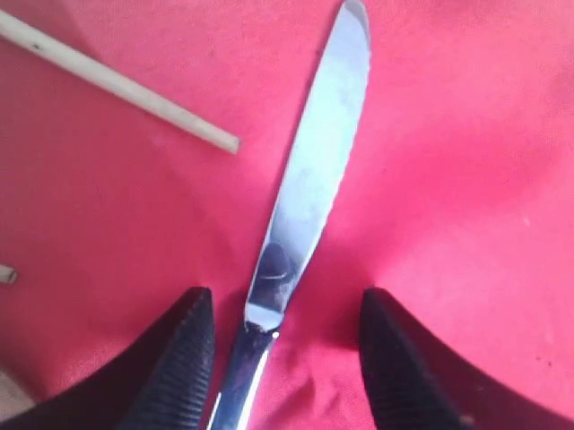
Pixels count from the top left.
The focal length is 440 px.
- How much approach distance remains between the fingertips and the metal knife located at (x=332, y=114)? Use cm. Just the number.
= 3.0
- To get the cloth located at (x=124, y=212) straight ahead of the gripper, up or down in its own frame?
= up
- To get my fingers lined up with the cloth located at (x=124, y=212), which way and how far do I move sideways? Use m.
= left: 0.045
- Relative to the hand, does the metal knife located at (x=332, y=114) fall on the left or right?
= right
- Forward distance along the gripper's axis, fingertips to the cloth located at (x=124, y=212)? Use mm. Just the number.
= 15
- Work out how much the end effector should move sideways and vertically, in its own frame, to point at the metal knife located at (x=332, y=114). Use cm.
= right: 1.5, then up: 4.9
